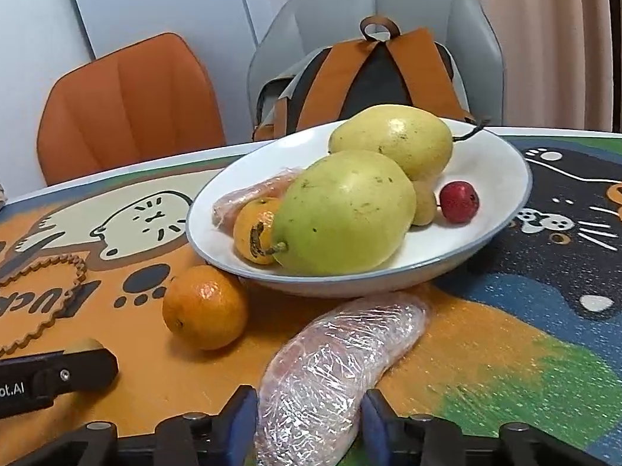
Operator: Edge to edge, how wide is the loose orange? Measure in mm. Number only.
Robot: 42
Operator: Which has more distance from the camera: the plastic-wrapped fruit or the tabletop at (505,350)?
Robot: tabletop
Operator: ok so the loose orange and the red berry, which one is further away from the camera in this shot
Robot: red berry
